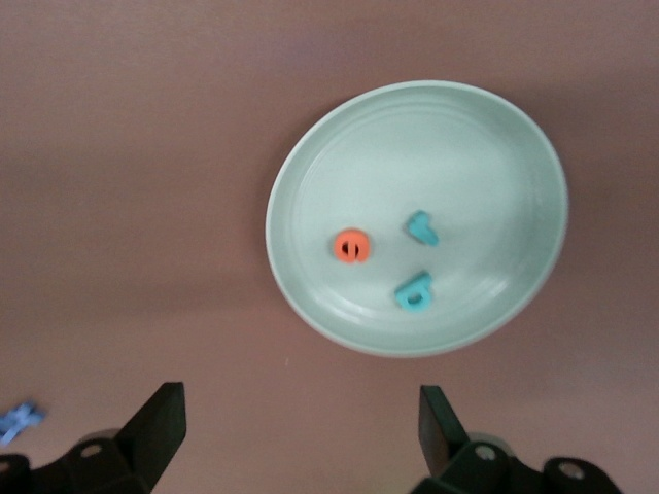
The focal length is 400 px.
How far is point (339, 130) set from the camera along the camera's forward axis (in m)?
0.250

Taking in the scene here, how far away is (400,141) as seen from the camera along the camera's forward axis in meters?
0.259

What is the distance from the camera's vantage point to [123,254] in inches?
12.08

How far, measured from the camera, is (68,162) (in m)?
0.274

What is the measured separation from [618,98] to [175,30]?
0.906 feet

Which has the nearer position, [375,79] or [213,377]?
[375,79]

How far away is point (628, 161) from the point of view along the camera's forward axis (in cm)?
26.5

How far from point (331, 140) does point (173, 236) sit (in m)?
0.140

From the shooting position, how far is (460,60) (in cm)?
24.1

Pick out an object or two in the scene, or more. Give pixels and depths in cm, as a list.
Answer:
- green plate (514, 135): 24.3 cm

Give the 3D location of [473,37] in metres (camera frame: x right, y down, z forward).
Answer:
(0.084, -0.126, 0.235)

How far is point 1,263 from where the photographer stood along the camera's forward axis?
312 mm

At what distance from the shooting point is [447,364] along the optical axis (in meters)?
0.349

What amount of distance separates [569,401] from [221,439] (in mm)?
337

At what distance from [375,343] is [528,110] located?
19.6 centimetres

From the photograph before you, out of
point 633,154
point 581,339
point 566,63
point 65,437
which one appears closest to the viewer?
point 566,63

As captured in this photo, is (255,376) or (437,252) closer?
(437,252)

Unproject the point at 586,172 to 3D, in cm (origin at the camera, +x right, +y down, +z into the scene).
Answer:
(17.3, -5.2, 26.9)
